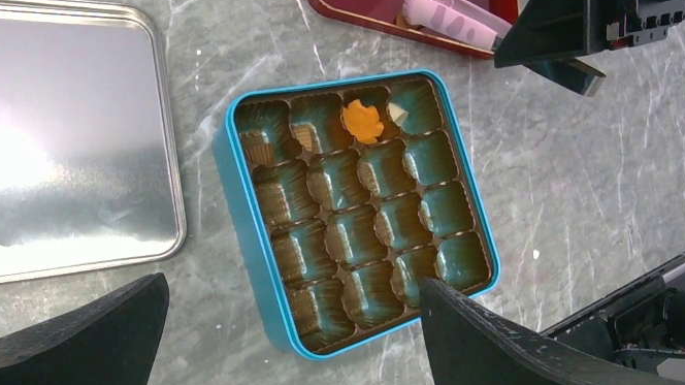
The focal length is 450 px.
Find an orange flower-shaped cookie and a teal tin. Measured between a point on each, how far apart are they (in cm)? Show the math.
Orange flower-shaped cookie: pixel (363, 124), depth ≈ 35.0 cm
Teal tin: pixel (345, 301), depth ≈ 33.8 cm
Gap across the image ≈ 13.8 cm
Depth gap = 35.0 - 33.8 = 1.2 cm
Distance = sqrt(gap across the image^2 + depth gap^2) = sqrt(13.8^2 + 1.2^2) = 13.9 cm
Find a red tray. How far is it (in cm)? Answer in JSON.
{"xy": [363, 5], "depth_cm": 40.6}
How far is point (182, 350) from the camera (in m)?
0.309
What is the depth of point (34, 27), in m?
0.301
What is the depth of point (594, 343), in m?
0.460
